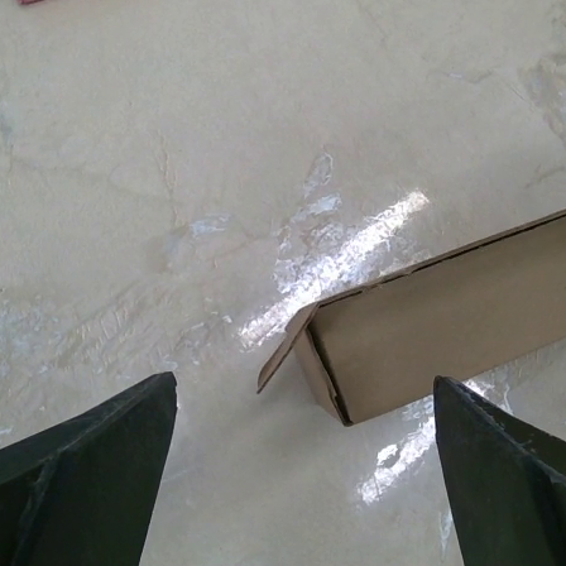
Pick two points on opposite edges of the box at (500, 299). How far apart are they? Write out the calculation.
Actual span ≈ 5.1 cm
Opposite edges: (479, 241), (521, 354)
Apparent span = sqrt((521 - 479)^2 + (354 - 241)^2) = 121 px
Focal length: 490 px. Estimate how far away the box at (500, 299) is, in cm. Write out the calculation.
Distance from the camera = focal length * actual span / apparent span = 490 * 5.1 / 121 = 20.7 cm
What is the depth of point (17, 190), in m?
0.284
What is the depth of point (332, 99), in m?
0.316
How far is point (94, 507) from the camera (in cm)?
9.5
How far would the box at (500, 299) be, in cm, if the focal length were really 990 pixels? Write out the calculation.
Distance from the camera = focal length * actual span / apparent span = 990 * 5.1 / 121 = 41.7 cm
